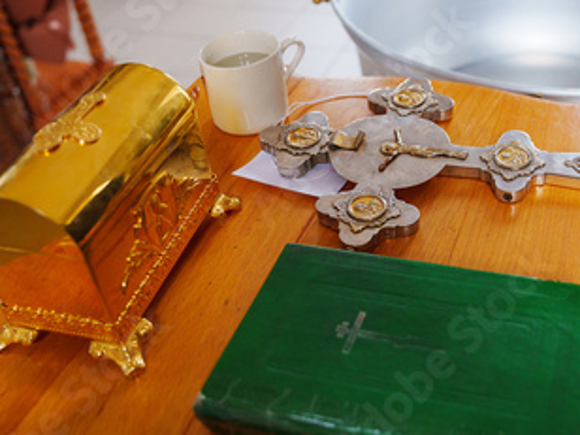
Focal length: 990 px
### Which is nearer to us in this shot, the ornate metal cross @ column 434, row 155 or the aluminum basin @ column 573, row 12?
Going with the ornate metal cross.

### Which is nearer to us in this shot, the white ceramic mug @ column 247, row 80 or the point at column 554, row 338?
Going with the point at column 554, row 338.

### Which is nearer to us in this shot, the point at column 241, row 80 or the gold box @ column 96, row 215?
Going with the gold box @ column 96, row 215.

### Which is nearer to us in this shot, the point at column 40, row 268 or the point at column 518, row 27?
Going with the point at column 40, row 268.

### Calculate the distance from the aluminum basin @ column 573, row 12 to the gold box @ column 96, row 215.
35.6 in or so.

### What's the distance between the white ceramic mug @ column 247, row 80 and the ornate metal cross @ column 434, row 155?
Close to 7.1 in.

